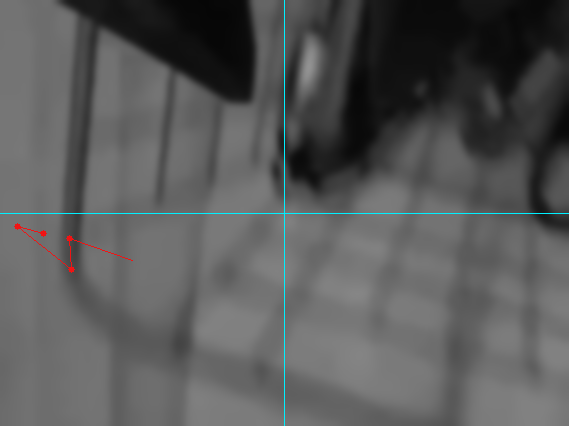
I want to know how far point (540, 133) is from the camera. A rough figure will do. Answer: 23 cm
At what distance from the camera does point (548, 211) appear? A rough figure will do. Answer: 26 cm
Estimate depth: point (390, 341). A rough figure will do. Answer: 31 cm
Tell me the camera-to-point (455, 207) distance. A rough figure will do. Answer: 27 cm
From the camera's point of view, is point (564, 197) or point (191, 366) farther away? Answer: point (191, 366)
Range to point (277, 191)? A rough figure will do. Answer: 30 cm
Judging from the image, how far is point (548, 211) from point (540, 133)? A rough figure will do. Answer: 5 cm
